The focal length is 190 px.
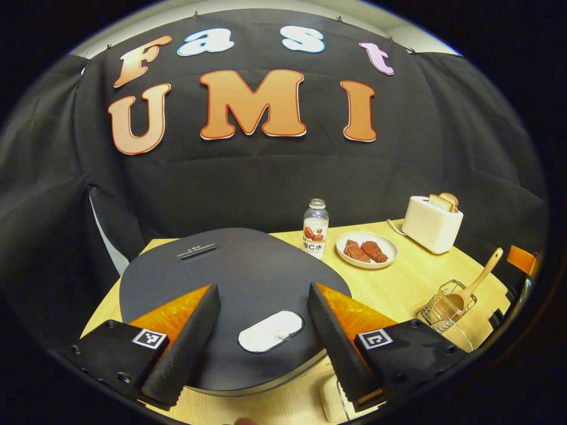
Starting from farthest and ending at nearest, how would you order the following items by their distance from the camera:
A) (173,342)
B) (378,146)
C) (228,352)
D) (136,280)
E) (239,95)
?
(378,146)
(239,95)
(136,280)
(228,352)
(173,342)

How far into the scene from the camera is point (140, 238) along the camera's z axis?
0.77 m

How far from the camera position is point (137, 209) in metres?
0.68

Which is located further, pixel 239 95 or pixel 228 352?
pixel 239 95

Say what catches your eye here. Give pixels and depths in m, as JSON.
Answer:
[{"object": "rice cooker", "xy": [238, 277], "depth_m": 0.173}]

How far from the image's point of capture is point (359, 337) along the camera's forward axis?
0.222 feet

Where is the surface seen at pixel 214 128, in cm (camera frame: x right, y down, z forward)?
(-22.2, -32.2, 54.7)

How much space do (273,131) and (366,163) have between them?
394 millimetres

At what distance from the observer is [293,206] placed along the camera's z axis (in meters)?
0.72

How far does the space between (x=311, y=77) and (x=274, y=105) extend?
0.21 m

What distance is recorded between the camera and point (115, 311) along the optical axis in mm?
254

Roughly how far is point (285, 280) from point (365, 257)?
0.41 meters

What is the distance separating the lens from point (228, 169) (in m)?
0.62

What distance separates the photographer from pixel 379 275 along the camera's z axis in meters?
0.44

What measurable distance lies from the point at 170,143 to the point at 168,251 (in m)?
0.54

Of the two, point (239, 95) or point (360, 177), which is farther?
point (360, 177)

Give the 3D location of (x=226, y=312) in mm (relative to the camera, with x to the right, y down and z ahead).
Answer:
(-44, 94, 130)

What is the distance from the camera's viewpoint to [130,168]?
0.56 m
